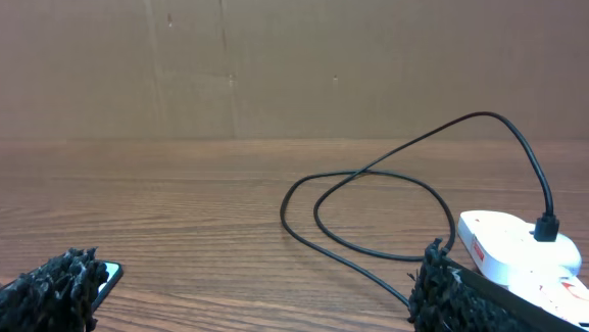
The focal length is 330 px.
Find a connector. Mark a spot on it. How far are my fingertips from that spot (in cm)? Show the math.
Where the fingertips would meet: at (258, 268), depth ≈ 9.5 cm
Connector: at (546, 228), depth ≈ 26.4 cm
Ahead = object depth - fingertip depth = 26.4 - 9.5 = 16.9 cm
Right of the fingertips ≈ 23.2 cm
Down from the fingertips ≈ 3.1 cm
Straight-line distance = sqrt(ahead^2 + right^2 + down^2) = sqrt(16.9^2 + 23.2^2 + 3.1^2) = 28.9 cm
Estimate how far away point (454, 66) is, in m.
0.546
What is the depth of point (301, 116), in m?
0.625
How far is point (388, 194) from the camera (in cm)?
45.1
